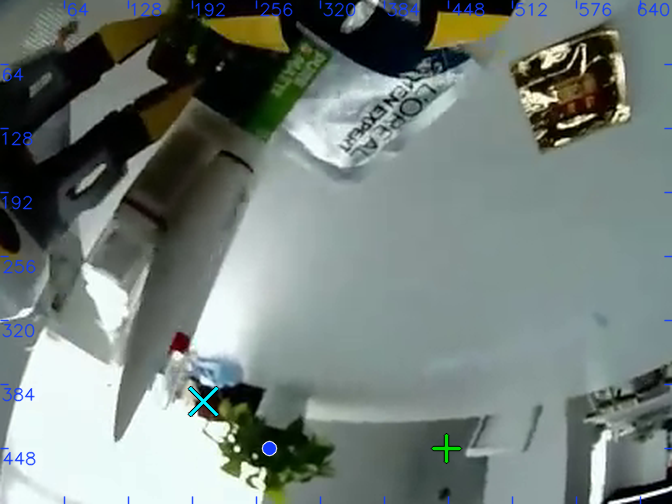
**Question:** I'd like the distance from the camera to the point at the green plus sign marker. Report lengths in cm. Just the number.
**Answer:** 249.8

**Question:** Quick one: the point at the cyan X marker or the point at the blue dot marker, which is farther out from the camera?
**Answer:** point at the cyan X marker

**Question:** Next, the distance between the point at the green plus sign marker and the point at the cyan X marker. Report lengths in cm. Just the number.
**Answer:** 216.3

